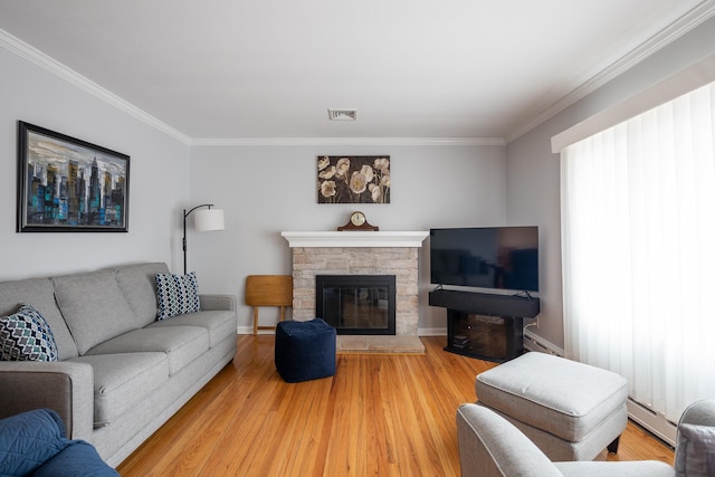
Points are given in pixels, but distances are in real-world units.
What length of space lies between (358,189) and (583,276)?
2.58 metres

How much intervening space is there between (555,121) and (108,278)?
4126 mm

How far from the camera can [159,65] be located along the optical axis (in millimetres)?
2490

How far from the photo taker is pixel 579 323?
2734mm

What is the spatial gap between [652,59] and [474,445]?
2.58m

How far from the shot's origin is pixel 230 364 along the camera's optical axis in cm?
340

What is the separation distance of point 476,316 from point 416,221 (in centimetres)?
135

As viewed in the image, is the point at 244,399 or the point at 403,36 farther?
the point at 244,399

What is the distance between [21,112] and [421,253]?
382 cm

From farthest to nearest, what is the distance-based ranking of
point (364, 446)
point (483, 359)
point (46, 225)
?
point (483, 359), point (46, 225), point (364, 446)

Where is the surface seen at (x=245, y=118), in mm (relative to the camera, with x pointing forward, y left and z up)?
(3646, 1193, 1270)

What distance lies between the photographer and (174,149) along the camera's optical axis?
4090 millimetres

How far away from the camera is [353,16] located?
1.92m

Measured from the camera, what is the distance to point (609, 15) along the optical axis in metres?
1.91

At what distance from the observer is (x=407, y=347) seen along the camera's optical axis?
3.69 meters

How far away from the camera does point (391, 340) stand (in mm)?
3932

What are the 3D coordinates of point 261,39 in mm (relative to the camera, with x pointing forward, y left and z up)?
(2152, 599, 1247)

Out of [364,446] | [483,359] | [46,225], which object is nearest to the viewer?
[364,446]

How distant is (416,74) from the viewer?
8.57ft

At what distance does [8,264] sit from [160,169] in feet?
6.09

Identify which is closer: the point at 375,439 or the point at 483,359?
the point at 375,439

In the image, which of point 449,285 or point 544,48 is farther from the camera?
point 449,285

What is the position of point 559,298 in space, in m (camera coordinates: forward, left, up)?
(3.20, -1.88, -0.56)
